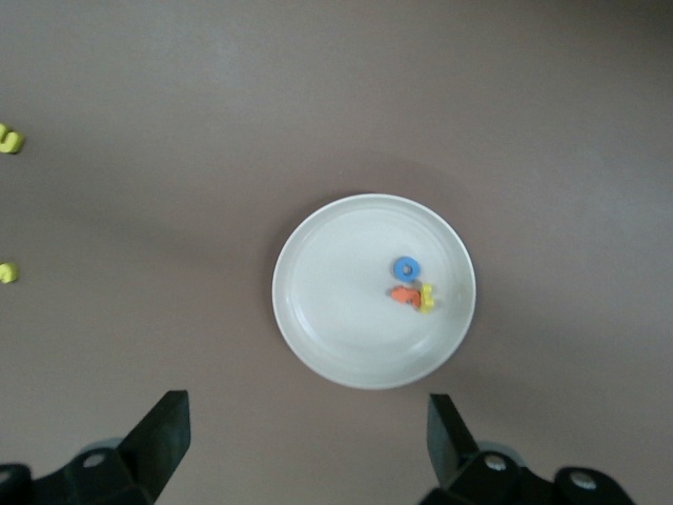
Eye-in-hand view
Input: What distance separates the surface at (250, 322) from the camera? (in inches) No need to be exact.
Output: 17 inches
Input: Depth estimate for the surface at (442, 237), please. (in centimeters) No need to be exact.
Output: 39 centimeters
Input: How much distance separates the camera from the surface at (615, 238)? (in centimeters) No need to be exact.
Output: 40 centimeters
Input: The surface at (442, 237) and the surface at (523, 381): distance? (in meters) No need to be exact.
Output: 0.19 meters
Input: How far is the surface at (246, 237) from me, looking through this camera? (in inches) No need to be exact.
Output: 16 inches
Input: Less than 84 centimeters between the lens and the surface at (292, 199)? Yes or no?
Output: Yes
